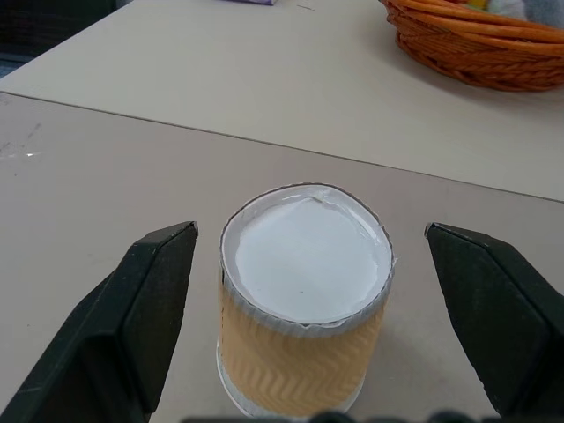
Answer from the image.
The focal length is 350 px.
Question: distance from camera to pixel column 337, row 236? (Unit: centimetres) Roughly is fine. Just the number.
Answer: 11

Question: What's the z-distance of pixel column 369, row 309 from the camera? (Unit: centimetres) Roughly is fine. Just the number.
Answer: 10

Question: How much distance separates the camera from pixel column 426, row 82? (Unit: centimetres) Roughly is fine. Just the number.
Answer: 34

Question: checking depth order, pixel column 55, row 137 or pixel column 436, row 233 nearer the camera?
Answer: pixel column 436, row 233

